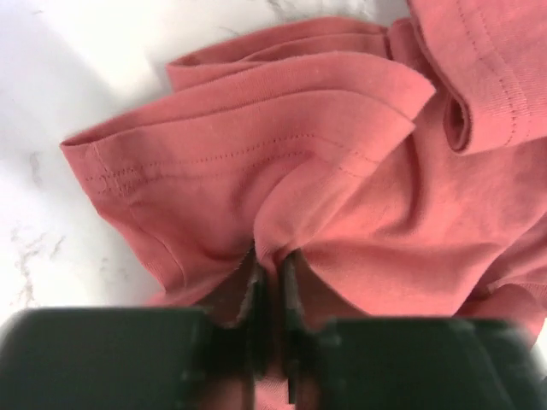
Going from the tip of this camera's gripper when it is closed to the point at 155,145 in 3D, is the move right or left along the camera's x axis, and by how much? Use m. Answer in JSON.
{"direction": "left", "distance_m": 0.043}

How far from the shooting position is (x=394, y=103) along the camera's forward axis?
0.117 metres

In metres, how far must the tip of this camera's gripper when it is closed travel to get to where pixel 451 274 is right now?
0.085

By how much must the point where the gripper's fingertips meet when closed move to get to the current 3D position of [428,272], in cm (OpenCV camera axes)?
(7.2, 1.2, 0.6)

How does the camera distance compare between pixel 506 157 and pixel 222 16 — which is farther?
pixel 506 157

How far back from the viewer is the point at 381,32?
0.447 feet

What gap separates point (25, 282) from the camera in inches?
5.19

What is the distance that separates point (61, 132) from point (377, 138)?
11.4 centimetres

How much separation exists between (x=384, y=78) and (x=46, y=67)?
0.115 meters

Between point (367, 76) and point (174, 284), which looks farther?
point (174, 284)

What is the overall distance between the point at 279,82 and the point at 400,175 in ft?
0.227

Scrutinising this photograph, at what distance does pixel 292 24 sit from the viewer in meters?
0.127

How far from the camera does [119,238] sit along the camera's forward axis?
0.452 ft

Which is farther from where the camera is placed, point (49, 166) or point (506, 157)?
point (506, 157)

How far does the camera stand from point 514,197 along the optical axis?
0.159 metres

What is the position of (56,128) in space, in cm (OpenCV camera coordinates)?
(-7.9, -2.8, 11.9)

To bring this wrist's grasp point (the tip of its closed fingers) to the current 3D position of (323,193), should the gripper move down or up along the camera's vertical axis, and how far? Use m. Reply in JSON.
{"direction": "up", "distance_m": 0.023}

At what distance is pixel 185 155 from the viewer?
12.5cm

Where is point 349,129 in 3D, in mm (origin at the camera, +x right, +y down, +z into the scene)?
(25, -28, 120)

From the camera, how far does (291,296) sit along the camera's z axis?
8.5 centimetres

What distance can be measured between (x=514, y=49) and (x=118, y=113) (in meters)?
0.148

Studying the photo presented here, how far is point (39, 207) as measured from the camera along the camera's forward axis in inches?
4.93

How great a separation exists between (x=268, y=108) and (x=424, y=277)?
0.104 metres

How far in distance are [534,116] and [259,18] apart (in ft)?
0.364

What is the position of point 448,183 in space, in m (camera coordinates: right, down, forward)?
(0.077, -0.010, 0.150)
